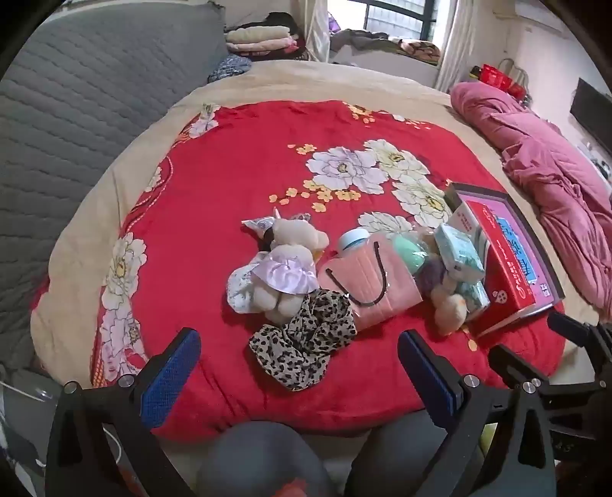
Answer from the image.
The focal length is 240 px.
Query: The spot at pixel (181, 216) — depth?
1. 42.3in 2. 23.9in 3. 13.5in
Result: 3. 13.5in
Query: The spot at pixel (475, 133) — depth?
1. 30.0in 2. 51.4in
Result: 1. 30.0in
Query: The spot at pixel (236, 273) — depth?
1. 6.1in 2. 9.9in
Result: 2. 9.9in
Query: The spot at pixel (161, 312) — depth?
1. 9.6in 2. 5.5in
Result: 1. 9.6in
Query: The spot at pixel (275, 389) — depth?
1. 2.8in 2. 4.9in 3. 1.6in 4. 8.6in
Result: 4. 8.6in
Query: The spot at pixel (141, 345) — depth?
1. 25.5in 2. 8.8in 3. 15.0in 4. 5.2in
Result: 2. 8.8in
